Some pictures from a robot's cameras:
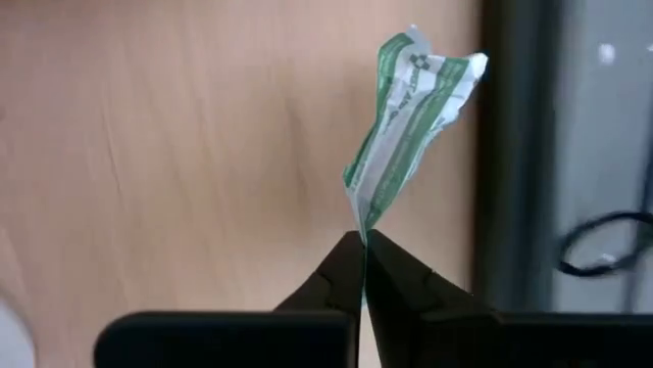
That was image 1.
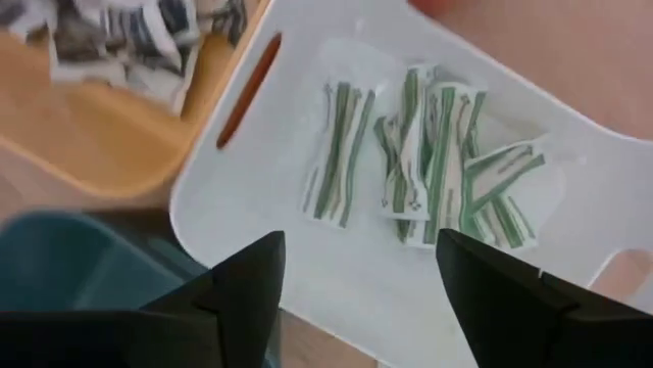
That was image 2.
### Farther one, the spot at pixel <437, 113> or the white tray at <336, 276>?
The white tray at <336, 276>

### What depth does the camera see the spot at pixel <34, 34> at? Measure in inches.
7.5 inches

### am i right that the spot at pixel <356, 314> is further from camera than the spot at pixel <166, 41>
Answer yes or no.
Yes

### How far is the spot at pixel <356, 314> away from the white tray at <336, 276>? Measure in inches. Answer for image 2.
1.2 inches

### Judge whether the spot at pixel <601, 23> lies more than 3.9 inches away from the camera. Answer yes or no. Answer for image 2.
Yes

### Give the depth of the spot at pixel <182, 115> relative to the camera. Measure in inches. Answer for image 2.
7.8 inches

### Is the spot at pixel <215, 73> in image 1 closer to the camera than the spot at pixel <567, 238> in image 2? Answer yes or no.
Yes

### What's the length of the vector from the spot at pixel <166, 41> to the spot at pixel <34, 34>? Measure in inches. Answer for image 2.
3.2 inches

